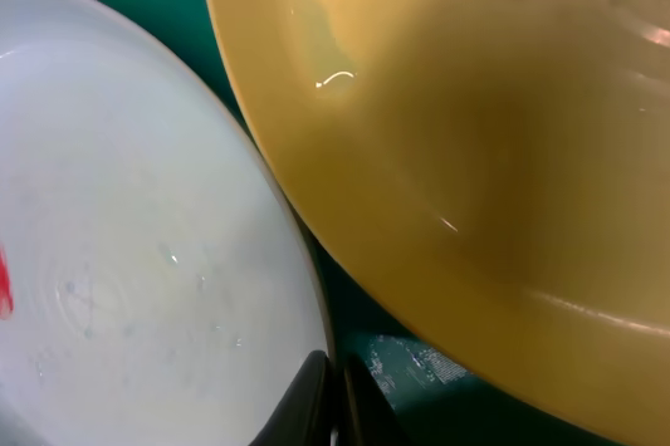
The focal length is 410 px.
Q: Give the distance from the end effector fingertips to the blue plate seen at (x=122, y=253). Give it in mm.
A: 79mm
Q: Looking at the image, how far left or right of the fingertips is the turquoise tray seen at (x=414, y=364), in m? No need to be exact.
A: right by 0.02m
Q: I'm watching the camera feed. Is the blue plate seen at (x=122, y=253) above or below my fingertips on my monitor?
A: above
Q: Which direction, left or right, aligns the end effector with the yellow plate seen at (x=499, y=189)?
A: right
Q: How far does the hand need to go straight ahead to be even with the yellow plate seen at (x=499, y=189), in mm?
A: 11mm
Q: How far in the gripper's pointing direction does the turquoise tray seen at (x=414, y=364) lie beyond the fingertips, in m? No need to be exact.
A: 0.01m
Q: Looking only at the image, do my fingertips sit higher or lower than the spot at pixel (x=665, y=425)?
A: higher
